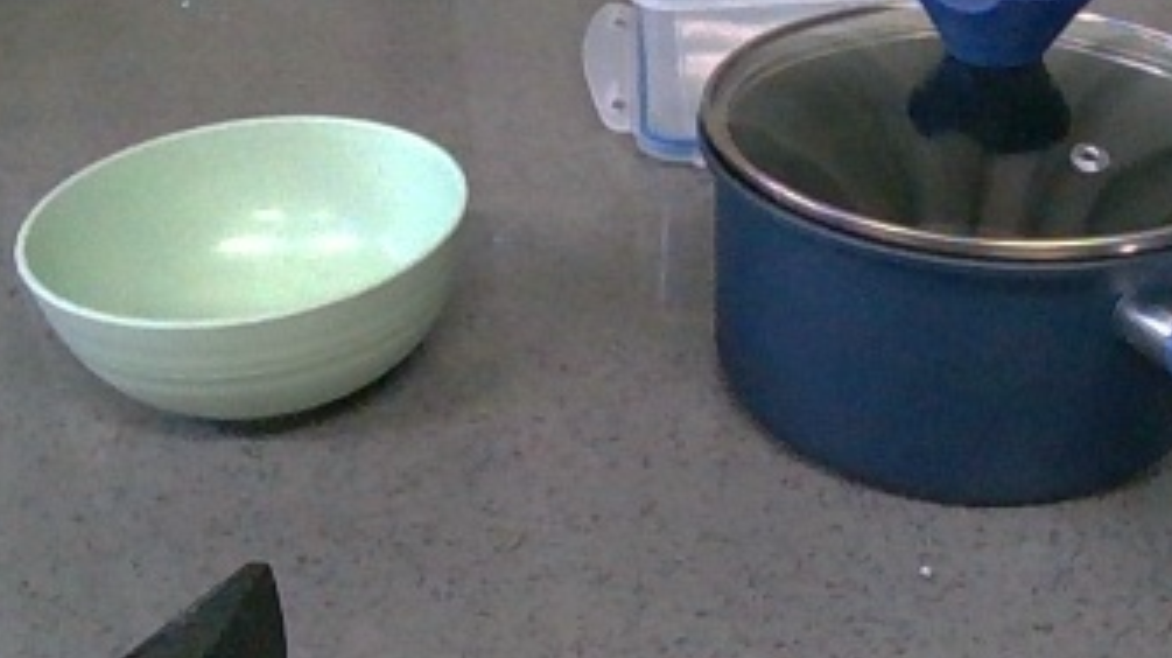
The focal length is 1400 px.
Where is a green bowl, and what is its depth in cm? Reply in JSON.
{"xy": [239, 271], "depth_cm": 48.6}
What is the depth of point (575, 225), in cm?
53.7
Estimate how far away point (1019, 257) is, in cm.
34.8
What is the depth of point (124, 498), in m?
0.400
